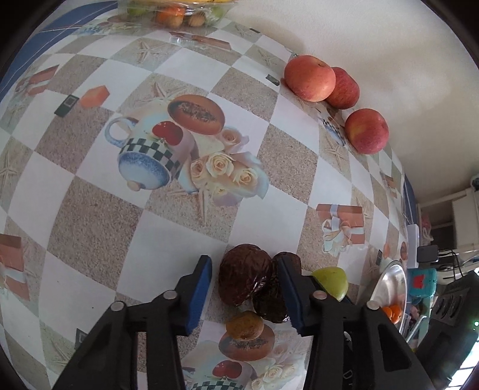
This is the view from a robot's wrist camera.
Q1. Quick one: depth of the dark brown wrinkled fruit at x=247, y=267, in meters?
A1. 0.114 meters

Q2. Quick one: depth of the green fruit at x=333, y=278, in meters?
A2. 0.138 meters

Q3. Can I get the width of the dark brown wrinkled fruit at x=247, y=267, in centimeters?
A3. 4.2 centimeters

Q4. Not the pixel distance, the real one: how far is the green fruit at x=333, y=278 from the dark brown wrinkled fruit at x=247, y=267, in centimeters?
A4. 8.3 centimeters

